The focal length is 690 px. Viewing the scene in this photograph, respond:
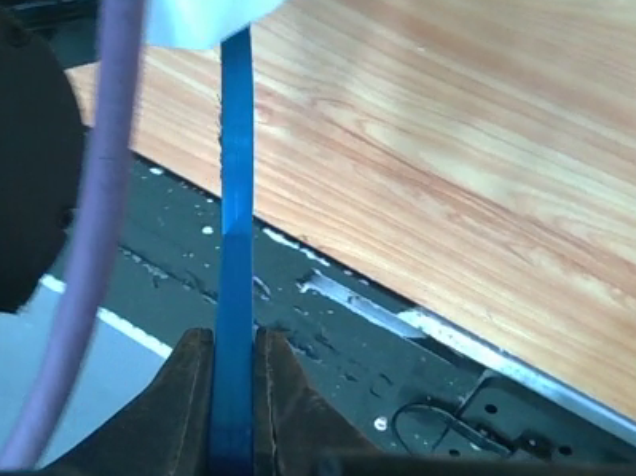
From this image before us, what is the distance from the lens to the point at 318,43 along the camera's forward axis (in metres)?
0.314

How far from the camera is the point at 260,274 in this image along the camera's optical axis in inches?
15.15

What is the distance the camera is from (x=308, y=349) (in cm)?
38.8

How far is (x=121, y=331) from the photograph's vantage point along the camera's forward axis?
44.6 centimetres

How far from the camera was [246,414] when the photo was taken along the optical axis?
9.8 cm

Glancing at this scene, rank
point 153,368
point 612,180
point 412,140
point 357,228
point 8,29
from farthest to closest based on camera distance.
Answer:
point 153,368
point 357,228
point 412,140
point 612,180
point 8,29

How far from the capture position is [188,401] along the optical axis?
0.305 ft

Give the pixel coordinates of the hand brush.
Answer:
[235, 223]

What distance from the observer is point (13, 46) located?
0.109 metres

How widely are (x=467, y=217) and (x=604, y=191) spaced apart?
58mm

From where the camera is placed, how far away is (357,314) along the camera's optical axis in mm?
374

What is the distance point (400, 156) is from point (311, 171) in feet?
0.151

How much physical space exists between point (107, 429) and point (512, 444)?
32.6cm

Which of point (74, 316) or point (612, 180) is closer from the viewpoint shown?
point (74, 316)

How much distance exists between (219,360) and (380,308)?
0.260 m

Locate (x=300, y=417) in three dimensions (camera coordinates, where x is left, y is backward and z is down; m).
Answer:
(0.002, -0.088, 0.023)

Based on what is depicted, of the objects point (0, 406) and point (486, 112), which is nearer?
point (486, 112)

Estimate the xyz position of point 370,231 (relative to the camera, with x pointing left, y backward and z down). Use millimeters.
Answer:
(-25, -350, -3)
